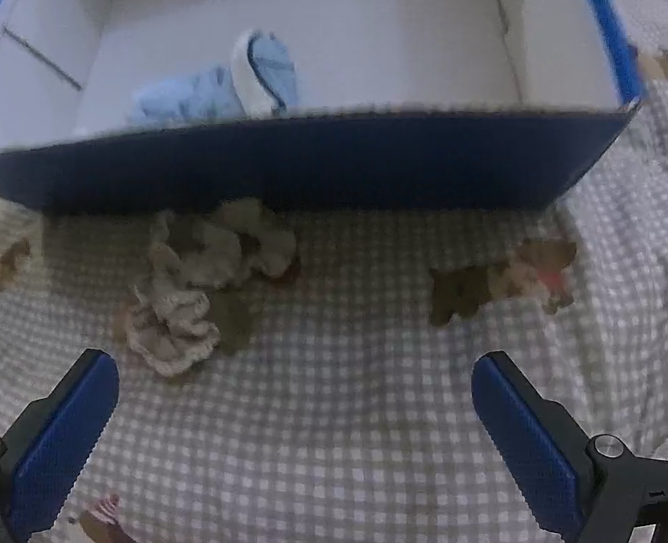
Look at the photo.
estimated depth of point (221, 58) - 0.260 m
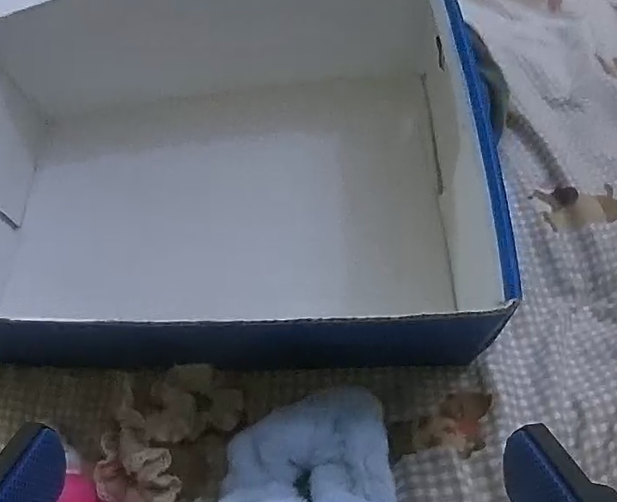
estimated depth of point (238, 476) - 0.221 m
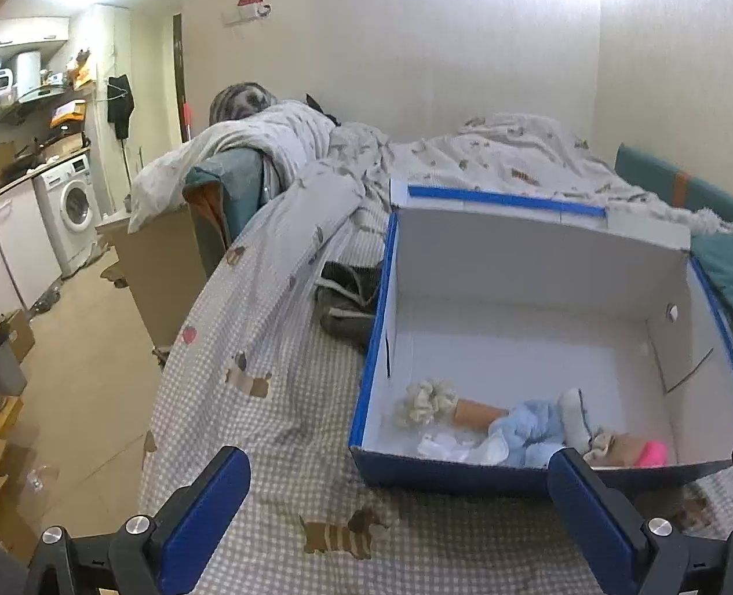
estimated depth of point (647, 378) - 0.307 m
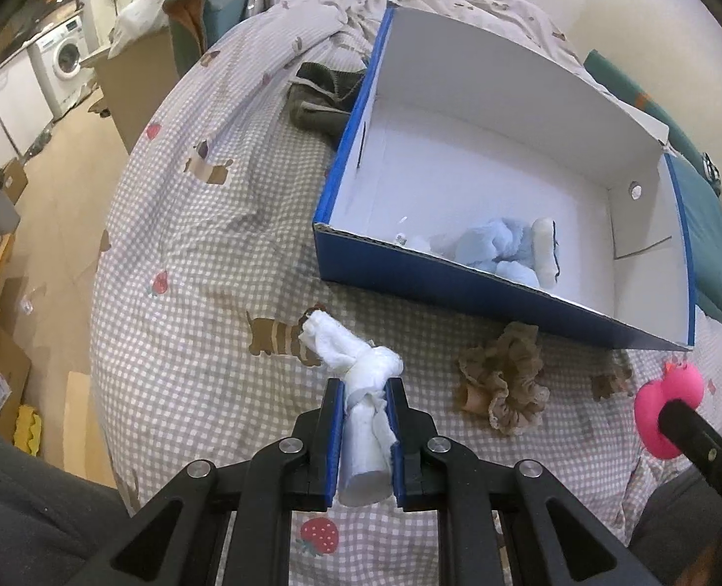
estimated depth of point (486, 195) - 0.273 m
